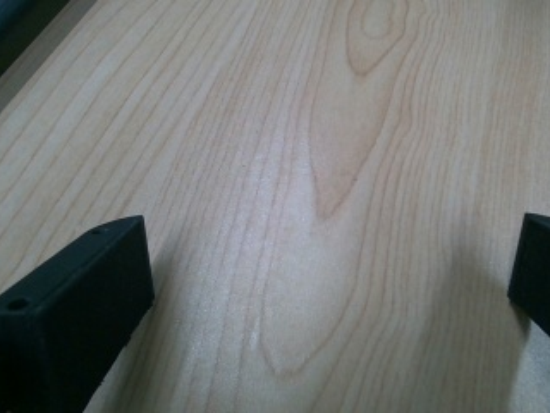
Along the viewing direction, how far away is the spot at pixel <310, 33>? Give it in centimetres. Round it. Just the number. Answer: 13
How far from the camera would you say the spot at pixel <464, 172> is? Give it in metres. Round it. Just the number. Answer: 0.10
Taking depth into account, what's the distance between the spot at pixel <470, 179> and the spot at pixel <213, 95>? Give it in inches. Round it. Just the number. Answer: 3
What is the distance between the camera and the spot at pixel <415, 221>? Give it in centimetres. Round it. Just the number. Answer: 10
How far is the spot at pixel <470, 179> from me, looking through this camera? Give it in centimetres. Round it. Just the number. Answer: 10
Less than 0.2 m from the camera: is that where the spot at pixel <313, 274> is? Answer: Yes
